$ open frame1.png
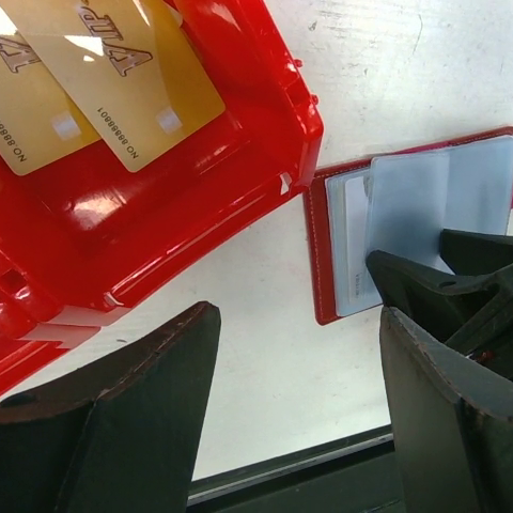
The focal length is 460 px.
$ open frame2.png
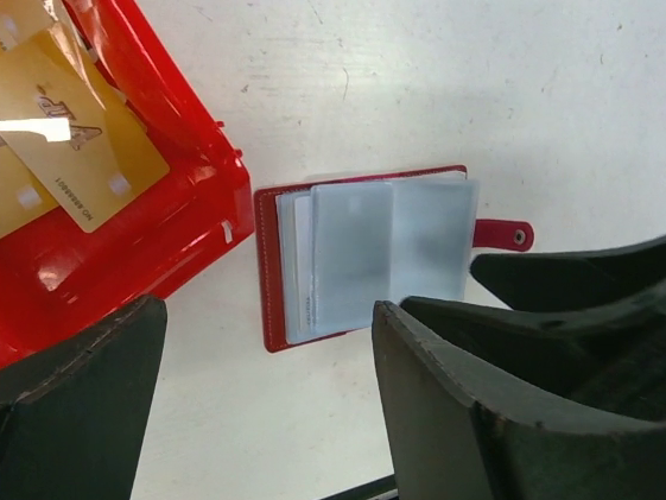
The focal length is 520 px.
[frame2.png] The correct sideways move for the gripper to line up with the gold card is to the left.
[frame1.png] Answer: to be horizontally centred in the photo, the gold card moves right.
